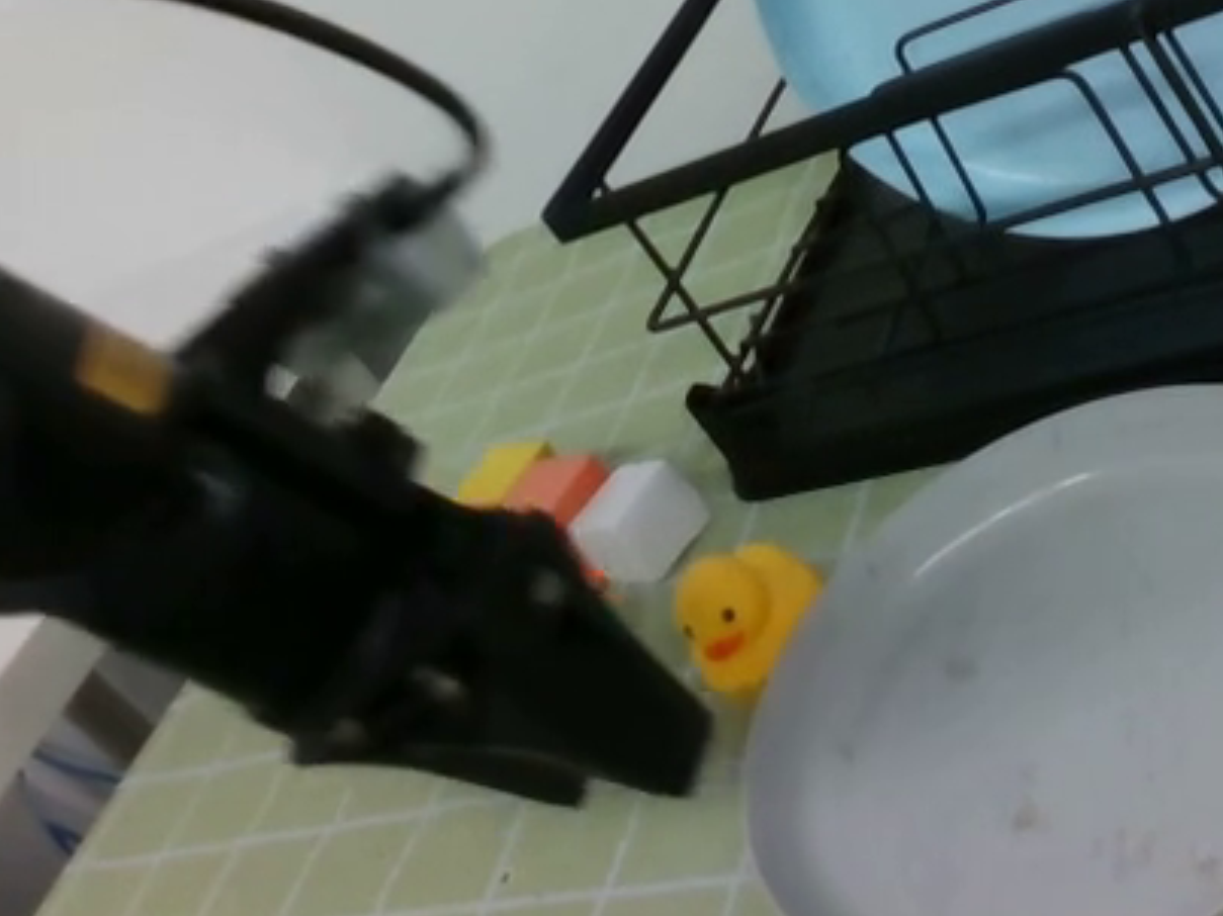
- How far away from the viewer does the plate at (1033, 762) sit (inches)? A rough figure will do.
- about 18 in
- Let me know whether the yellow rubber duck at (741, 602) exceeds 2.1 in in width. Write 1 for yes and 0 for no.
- 0
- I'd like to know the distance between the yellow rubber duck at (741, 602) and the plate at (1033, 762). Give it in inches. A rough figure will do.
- about 4 in
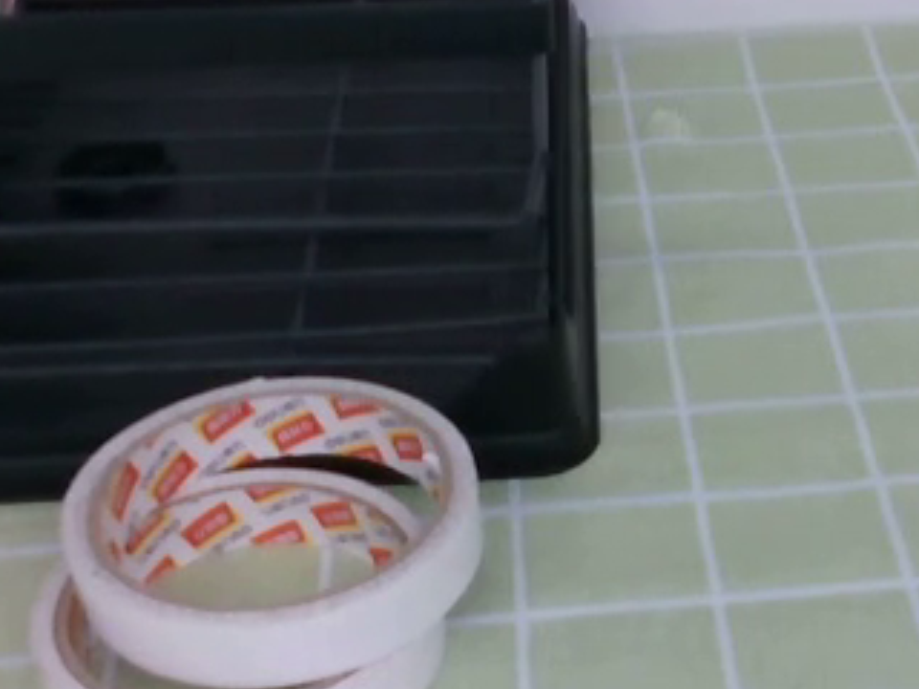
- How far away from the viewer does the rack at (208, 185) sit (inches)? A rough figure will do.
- about 22 in
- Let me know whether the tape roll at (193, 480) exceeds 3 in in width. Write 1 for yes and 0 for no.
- 1
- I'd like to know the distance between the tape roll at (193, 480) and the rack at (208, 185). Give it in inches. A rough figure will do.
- about 6 in
